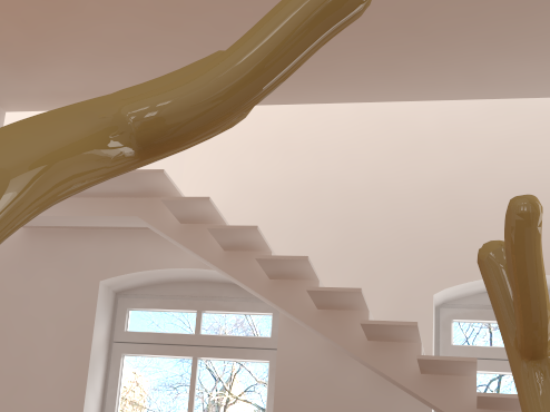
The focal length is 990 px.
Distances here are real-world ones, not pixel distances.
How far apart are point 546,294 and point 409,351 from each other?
5561 millimetres

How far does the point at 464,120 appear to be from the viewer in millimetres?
6846

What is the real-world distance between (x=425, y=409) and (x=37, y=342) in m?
2.69

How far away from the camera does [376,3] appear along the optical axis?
15.3ft

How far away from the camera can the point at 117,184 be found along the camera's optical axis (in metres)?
6.13

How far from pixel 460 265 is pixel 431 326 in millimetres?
443

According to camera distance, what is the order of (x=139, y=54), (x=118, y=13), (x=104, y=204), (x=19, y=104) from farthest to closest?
(x=104, y=204)
(x=19, y=104)
(x=139, y=54)
(x=118, y=13)

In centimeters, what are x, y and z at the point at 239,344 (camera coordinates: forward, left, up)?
(694, 25, -97)

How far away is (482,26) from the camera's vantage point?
480 centimetres

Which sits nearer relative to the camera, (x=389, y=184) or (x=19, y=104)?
(x=19, y=104)

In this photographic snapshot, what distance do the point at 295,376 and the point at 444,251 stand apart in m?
1.27

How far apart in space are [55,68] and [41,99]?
0.47 m

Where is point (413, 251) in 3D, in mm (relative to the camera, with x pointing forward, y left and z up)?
(6608, -901, -294)

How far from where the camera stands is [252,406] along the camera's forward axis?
8.57 metres

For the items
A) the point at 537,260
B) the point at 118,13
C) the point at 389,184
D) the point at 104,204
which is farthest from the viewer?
the point at 389,184

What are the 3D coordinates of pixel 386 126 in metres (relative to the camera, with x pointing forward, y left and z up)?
(6.93, -0.77, 0.55)

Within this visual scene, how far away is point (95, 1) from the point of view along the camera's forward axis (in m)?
4.76

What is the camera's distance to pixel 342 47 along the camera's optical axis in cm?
507

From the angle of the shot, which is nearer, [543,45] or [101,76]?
[543,45]

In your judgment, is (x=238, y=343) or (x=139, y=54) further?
(x=238, y=343)

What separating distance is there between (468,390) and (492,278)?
5496 millimetres

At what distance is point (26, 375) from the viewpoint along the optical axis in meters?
6.79

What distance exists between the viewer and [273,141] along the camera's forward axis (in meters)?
7.05
